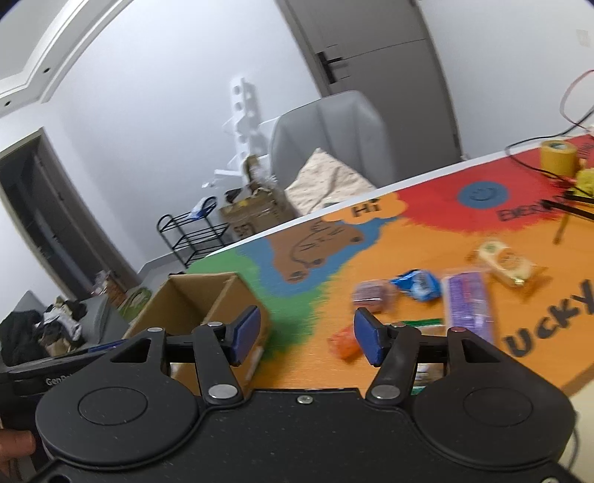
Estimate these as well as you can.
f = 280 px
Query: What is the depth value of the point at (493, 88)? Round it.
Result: 96 cm
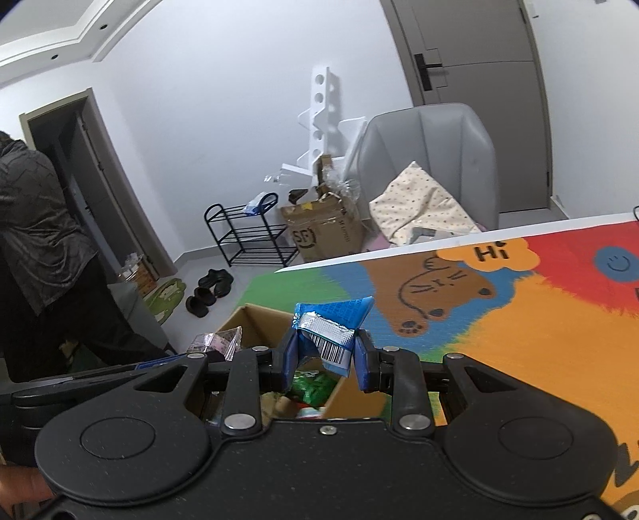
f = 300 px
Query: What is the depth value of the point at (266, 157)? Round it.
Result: 198 cm
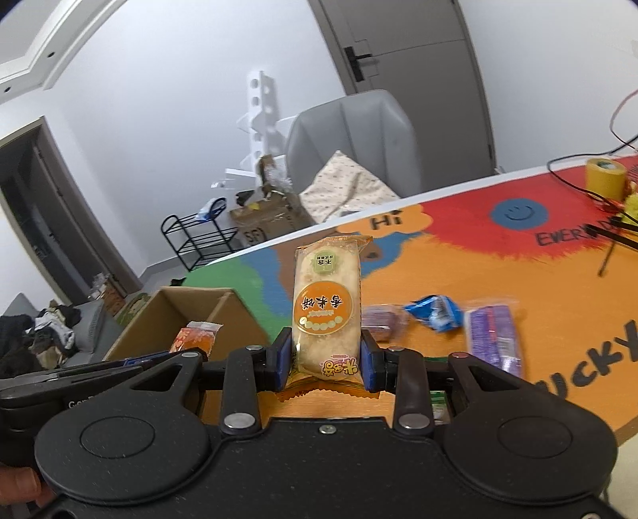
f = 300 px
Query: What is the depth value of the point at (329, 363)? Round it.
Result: 12 cm
